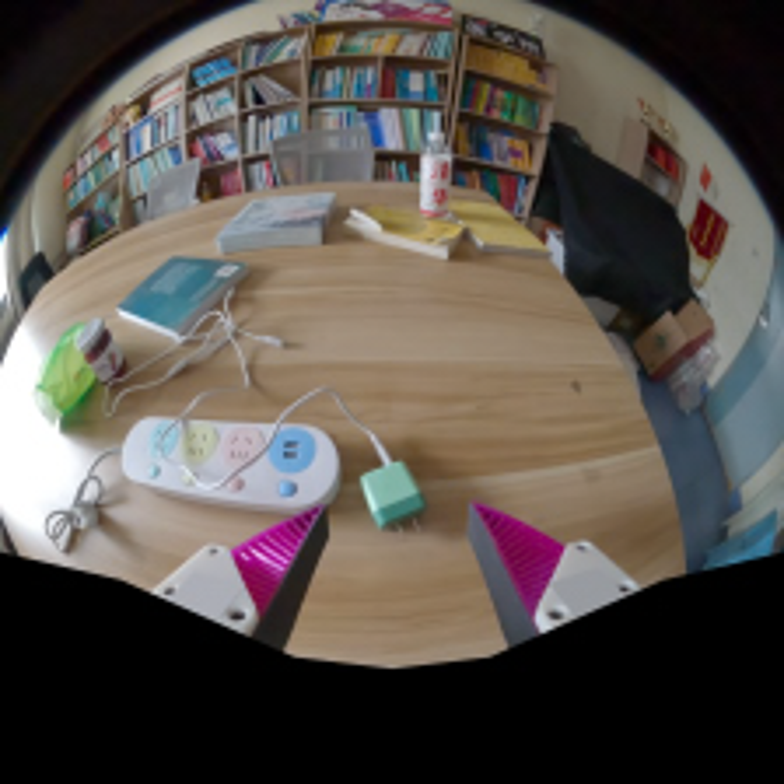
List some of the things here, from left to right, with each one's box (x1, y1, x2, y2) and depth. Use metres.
white cable: [102, 287, 284, 416], 0.337 m
teal book: [119, 256, 248, 340], 0.382 m
white power strip: [122, 416, 340, 511], 0.225 m
gray book: [217, 192, 336, 256], 0.478 m
gray chair: [270, 126, 374, 186], 1.072 m
yellow book: [346, 206, 466, 259], 0.515 m
green charger: [360, 462, 424, 528], 0.224 m
white spray bottle: [420, 116, 452, 217], 0.463 m
yellow book: [452, 200, 550, 259], 0.583 m

